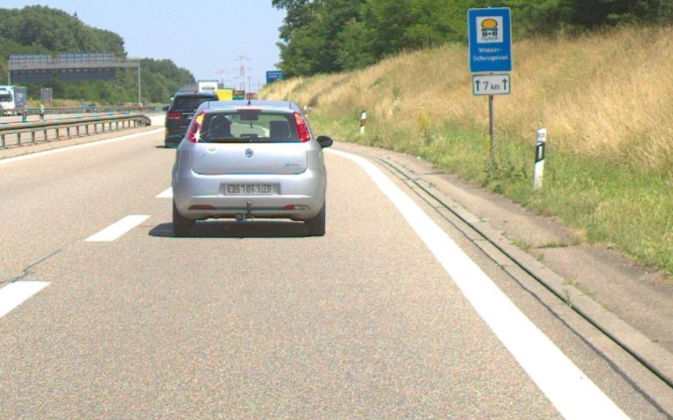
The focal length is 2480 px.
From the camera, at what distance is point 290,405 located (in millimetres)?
12308

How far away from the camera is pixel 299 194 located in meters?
25.2

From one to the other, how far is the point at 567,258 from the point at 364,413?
11165 mm

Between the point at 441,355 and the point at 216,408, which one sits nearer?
the point at 216,408

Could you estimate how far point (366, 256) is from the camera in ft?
76.8

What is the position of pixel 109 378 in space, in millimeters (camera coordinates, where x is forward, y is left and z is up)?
(13346, 1222, -898)

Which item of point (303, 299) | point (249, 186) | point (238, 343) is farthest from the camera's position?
point (249, 186)

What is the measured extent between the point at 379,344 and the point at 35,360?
2.28 metres

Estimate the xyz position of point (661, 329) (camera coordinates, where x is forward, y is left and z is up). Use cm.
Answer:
(1632, -212, -77)

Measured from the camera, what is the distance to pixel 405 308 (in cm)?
1784

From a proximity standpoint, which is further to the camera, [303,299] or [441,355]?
[303,299]

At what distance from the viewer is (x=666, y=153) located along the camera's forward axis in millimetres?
36498

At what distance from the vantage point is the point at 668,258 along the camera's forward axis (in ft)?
69.2

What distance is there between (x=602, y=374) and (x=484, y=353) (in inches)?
48.8

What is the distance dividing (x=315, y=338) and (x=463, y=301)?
116 inches

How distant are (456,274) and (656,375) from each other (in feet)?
23.4

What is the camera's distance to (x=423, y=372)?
13.8 meters

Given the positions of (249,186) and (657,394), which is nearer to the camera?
(657,394)

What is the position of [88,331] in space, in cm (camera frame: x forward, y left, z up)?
(1582, 158, -77)

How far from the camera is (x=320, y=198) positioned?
83.0 feet

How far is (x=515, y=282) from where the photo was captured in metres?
20.1

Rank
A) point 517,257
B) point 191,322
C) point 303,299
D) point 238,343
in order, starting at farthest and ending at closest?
1. point 517,257
2. point 303,299
3. point 191,322
4. point 238,343

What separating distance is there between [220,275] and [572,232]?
669 cm
